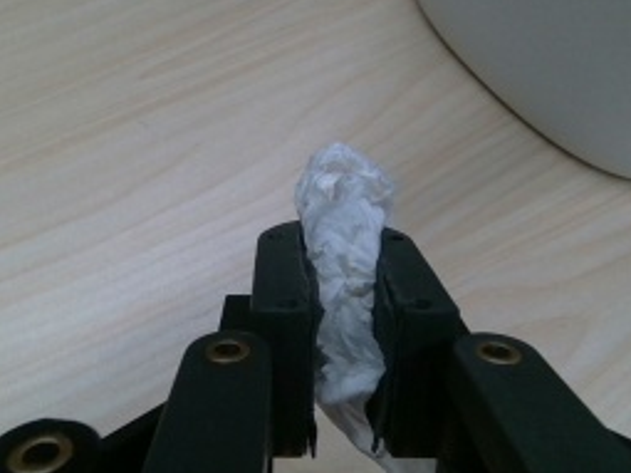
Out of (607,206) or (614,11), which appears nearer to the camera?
(614,11)

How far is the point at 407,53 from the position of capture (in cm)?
25.4

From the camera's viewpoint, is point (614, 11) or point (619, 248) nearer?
point (614, 11)

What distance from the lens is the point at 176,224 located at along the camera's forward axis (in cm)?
20.8

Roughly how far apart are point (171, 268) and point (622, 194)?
18.1cm

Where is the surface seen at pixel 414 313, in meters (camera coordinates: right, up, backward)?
(0.014, -0.011, -0.080)

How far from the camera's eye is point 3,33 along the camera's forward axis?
25.2cm

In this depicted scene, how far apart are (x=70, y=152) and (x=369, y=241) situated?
6.65 inches

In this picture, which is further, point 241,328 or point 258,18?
point 258,18

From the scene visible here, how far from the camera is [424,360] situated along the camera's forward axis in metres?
0.082

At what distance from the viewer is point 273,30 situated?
0.257m

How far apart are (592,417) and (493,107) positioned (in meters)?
0.199

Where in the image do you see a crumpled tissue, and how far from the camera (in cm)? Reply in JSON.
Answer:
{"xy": [345, 211], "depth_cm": 10.9}

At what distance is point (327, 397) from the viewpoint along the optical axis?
8.8 cm

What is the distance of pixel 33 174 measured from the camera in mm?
216

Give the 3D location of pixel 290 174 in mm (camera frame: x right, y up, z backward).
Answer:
(-10, 25, -221)

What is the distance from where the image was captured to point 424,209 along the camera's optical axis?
8.50 inches

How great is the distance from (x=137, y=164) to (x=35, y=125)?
0.052m
